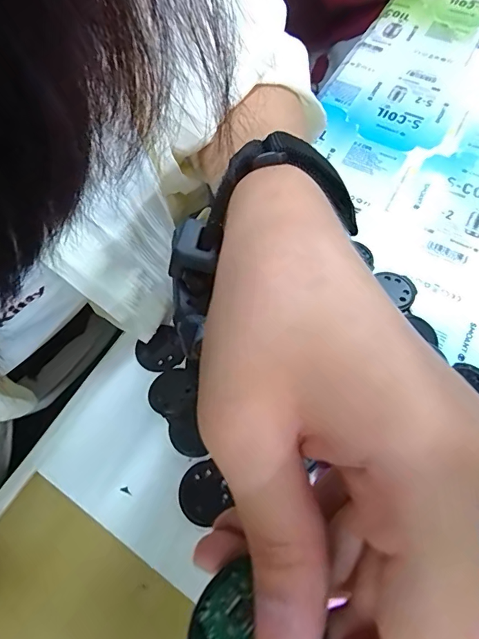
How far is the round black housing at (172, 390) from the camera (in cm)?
24.9
